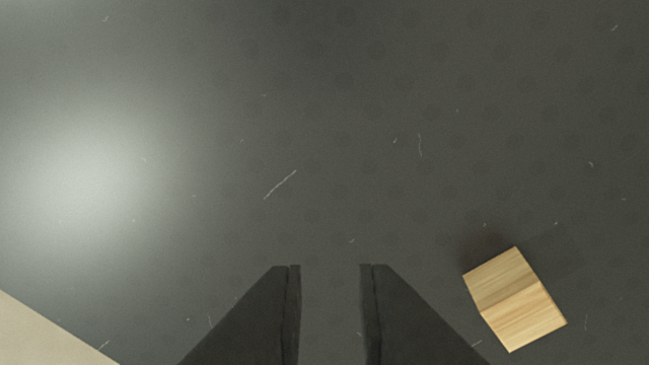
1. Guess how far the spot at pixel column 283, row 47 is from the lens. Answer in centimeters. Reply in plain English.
Roughly 21.6 cm.
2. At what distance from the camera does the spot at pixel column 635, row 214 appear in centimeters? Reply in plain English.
Around 25.8 cm.
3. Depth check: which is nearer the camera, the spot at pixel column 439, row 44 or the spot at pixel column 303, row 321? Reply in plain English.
The spot at pixel column 439, row 44.
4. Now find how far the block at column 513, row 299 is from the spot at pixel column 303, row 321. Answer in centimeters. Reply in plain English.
Looks like 12.1 cm.
